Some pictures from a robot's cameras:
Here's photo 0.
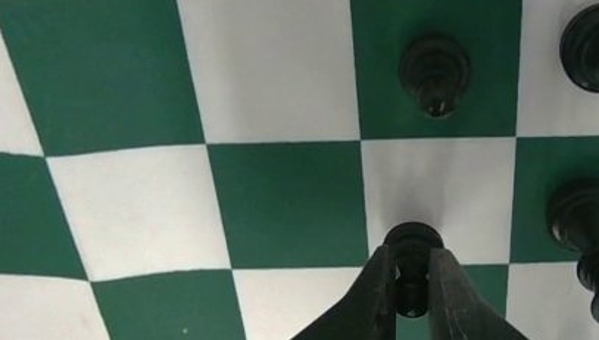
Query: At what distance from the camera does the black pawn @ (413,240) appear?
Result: 15.6 centimeters
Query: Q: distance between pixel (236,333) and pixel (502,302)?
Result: 7.5 centimeters
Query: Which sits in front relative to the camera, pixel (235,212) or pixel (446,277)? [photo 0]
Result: pixel (446,277)
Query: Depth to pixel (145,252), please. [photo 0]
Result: 17.5 centimeters
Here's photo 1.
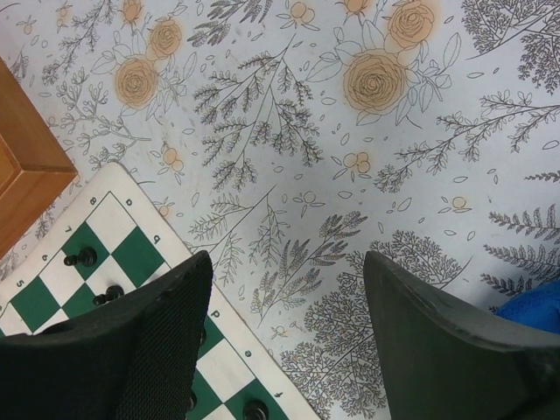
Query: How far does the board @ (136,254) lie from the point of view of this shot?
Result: 30.3 centimeters
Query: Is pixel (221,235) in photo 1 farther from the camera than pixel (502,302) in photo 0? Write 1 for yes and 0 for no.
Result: 1
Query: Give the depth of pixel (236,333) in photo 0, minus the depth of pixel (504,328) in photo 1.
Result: 11.2 centimeters
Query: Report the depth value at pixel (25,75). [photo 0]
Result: 15.6 centimeters
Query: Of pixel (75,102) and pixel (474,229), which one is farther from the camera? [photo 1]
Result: pixel (75,102)
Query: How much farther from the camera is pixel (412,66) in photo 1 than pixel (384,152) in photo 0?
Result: 8.1 centimeters
